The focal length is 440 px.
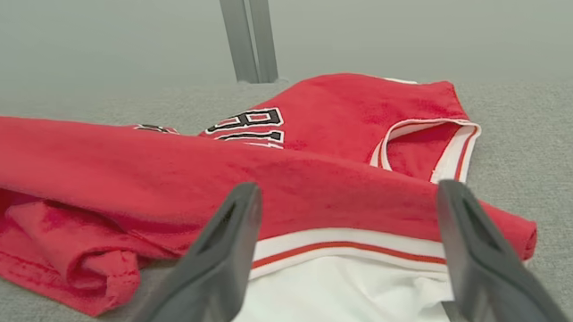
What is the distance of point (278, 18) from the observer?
2.366ft

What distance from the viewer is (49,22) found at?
2.559 ft

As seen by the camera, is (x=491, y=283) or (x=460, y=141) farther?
(x=460, y=141)

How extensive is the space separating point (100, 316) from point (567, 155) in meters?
0.313

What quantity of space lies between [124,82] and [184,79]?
111 millimetres

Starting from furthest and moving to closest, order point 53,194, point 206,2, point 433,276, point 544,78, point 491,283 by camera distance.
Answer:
point 206,2 > point 544,78 > point 53,194 > point 433,276 > point 491,283

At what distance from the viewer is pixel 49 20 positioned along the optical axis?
0.778 meters

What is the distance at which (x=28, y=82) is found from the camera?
0.854 metres

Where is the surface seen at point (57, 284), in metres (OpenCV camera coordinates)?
(-0.123, 0.067, 0.249)

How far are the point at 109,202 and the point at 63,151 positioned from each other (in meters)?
0.056

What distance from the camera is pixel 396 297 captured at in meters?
0.210

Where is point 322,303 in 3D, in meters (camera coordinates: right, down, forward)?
(0.018, 0.069, 0.211)

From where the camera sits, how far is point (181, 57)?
78.1 centimetres

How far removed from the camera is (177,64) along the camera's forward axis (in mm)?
791

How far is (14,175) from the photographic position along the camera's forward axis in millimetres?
271

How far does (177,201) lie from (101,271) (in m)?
0.049

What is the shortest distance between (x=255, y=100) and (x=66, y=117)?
0.175 meters

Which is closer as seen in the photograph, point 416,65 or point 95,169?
point 95,169

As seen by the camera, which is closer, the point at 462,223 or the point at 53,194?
the point at 462,223

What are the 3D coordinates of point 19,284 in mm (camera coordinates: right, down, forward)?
(-144, 67, 251)

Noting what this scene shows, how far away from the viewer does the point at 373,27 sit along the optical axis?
0.704 metres

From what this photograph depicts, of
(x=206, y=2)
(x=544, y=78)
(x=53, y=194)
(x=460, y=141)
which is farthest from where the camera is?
(x=206, y=2)

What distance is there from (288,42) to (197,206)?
55.3cm
